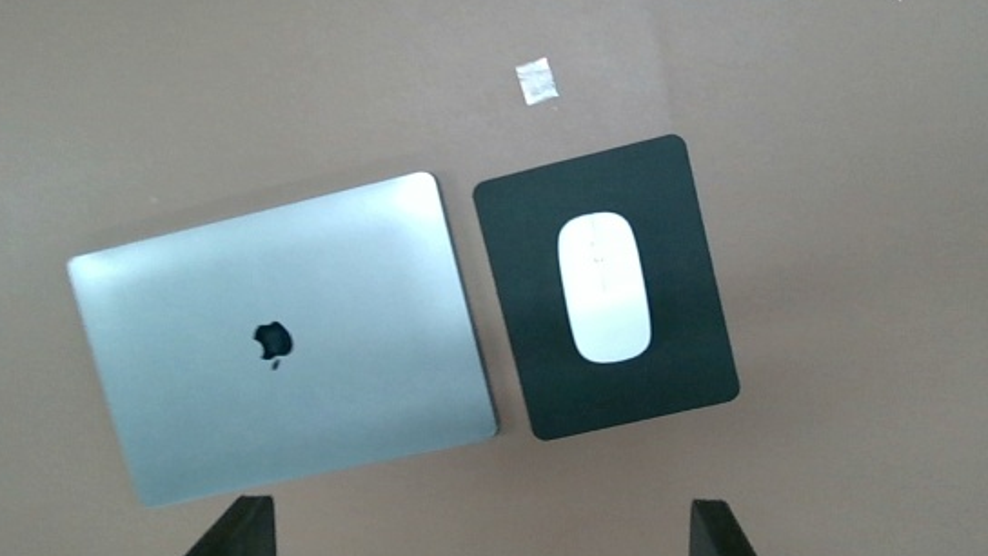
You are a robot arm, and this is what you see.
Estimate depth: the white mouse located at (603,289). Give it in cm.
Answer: 53.2cm.
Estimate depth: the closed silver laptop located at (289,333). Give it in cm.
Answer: 54.6cm.
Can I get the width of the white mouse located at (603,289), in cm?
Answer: 6.1cm.
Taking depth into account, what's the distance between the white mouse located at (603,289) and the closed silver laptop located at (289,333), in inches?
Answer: 9.7in.
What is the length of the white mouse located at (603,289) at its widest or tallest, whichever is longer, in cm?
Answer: 11.5cm.
